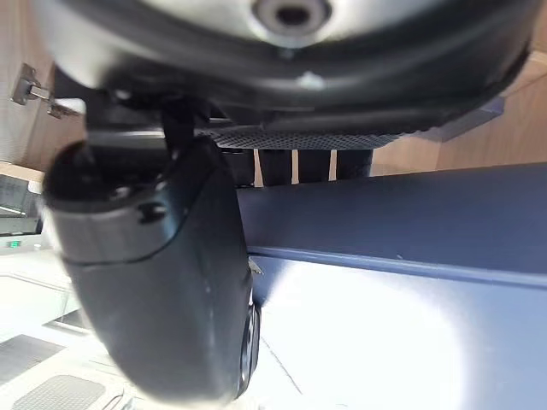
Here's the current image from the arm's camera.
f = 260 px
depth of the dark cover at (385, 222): 80 millimeters
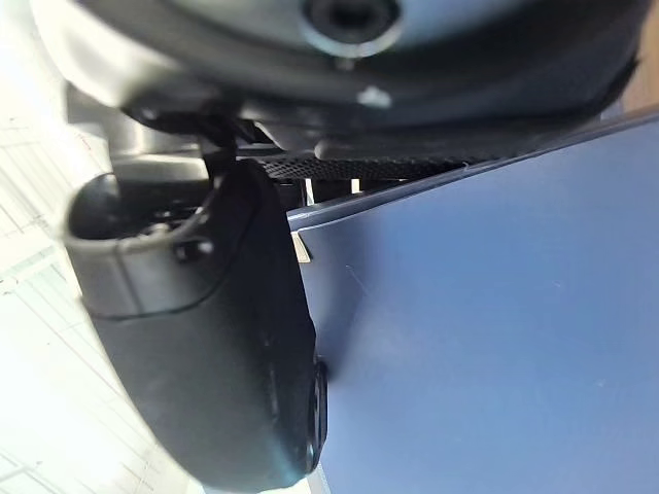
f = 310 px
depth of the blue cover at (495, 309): 106 millimeters
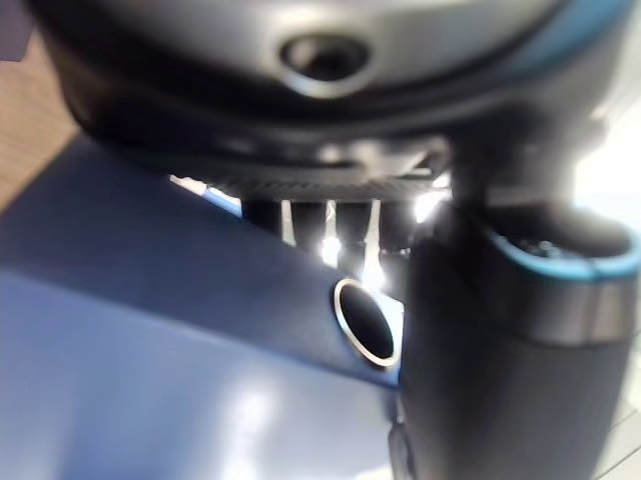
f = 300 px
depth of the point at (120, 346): 55 millimeters
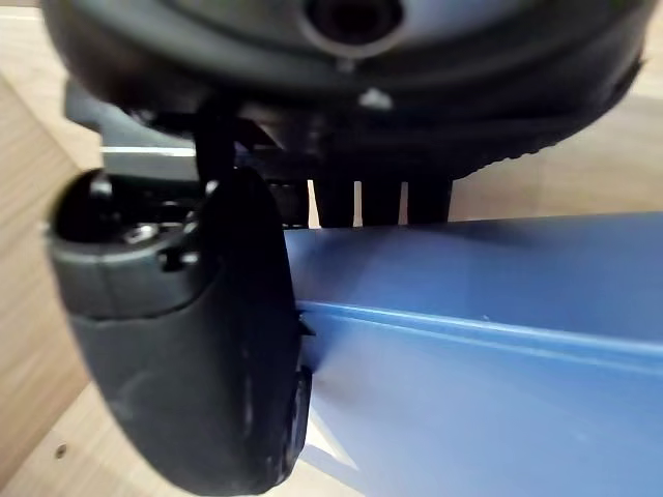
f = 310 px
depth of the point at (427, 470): 115 millimeters
